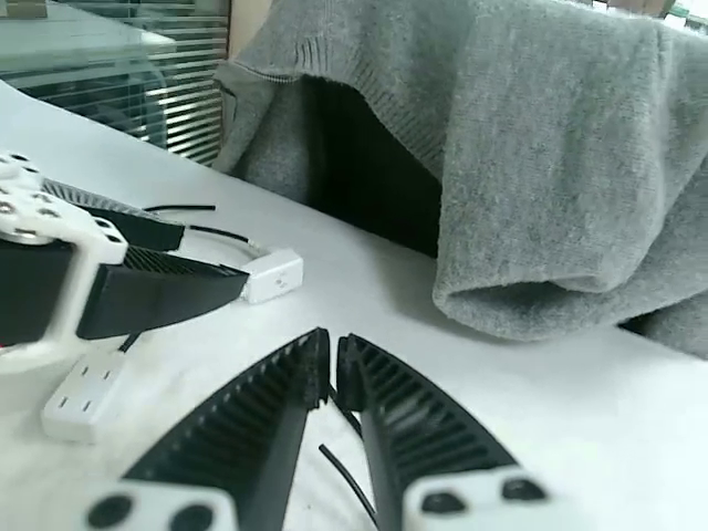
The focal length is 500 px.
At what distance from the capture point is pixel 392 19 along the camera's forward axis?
38.2 centimetres

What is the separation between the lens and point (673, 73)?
29.5cm

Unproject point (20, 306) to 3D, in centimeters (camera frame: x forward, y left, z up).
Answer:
(13.1, 8.5, -1.2)

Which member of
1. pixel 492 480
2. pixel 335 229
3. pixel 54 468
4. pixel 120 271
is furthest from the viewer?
pixel 335 229

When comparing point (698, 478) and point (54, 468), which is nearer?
point (54, 468)

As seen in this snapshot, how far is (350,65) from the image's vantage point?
16.17 inches

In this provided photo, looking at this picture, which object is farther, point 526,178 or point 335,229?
point 335,229

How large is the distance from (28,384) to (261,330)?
0.148 metres

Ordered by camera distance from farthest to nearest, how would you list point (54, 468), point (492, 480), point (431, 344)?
1. point (431, 344)
2. point (54, 468)
3. point (492, 480)

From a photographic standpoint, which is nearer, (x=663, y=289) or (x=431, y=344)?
(x=663, y=289)

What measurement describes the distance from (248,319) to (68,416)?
140mm

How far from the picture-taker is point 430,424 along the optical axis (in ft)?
0.320

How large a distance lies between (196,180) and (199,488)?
52.6 centimetres

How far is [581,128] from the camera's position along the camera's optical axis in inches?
12.08

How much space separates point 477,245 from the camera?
338 mm

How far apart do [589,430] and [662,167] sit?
7.14 inches

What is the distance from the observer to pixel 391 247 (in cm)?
51.6

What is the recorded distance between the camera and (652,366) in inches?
16.60

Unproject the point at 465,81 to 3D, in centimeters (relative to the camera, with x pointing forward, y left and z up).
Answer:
(33.9, -7.9, 12.1)

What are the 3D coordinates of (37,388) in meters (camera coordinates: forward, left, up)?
(0.298, 0.183, -0.076)

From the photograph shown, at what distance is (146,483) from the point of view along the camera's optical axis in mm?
78

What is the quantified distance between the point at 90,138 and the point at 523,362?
21.50 inches

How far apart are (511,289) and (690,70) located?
177 millimetres
